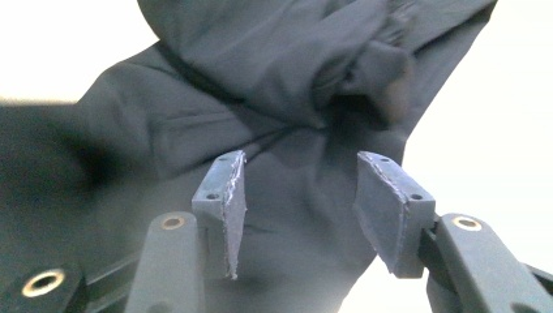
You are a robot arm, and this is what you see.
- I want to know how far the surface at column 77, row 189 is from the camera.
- The camera depth at the surface at column 77, row 189 is 16.2 centimetres.
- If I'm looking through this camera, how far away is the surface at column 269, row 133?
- The camera depth at the surface at column 269, row 133 is 15.7 centimetres.
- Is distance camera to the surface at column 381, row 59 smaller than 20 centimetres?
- Yes.
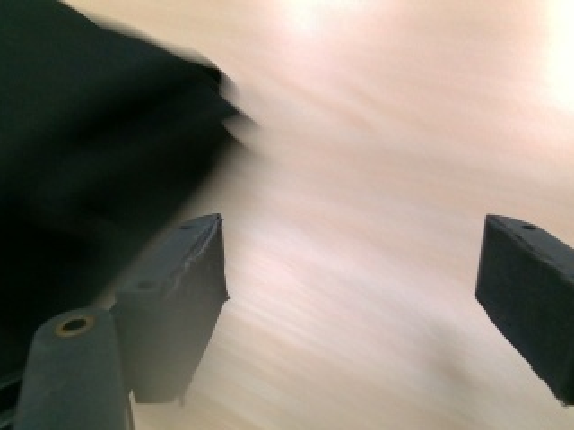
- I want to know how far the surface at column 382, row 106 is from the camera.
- The camera depth at the surface at column 382, row 106 is 22.3 centimetres.
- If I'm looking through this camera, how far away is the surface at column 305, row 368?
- The camera depth at the surface at column 305, row 368 is 15.7 centimetres.
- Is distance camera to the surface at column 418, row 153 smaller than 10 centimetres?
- No.
